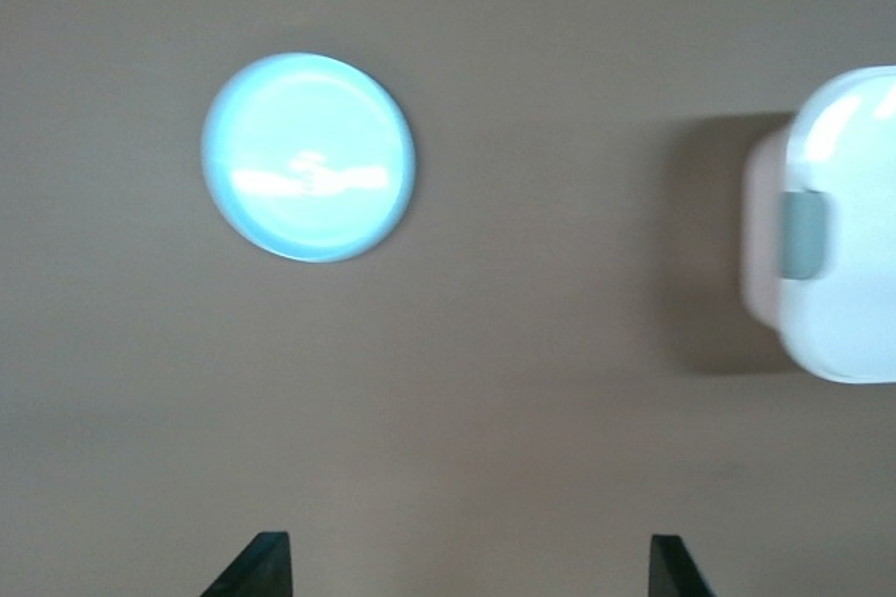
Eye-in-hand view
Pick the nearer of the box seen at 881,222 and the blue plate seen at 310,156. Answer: box
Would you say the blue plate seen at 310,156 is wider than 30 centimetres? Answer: no
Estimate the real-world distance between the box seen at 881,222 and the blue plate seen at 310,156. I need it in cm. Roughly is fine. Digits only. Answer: 49
